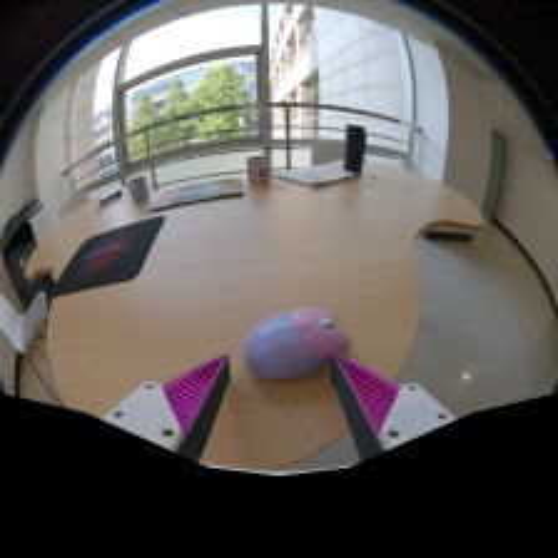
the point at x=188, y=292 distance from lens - 27.4 cm
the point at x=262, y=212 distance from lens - 45.8 cm
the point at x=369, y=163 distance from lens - 103.3 cm
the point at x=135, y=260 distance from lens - 33.8 cm
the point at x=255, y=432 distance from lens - 14.6 cm
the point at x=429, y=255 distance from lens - 176.9 cm
